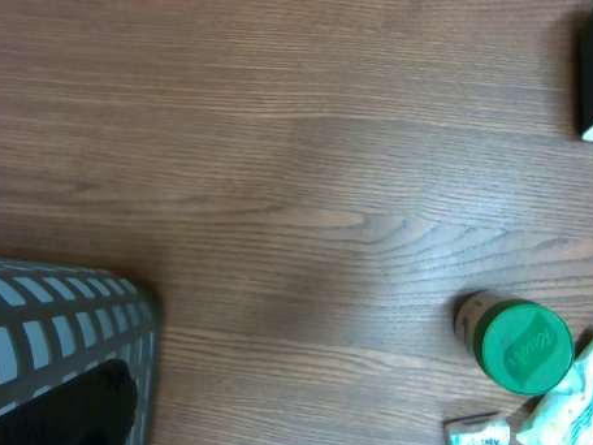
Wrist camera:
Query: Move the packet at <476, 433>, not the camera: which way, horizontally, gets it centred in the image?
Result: left
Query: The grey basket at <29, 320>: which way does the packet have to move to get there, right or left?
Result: left
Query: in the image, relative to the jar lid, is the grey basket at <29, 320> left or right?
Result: left
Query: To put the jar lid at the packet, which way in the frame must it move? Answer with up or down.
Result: down
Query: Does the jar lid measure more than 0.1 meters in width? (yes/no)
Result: no
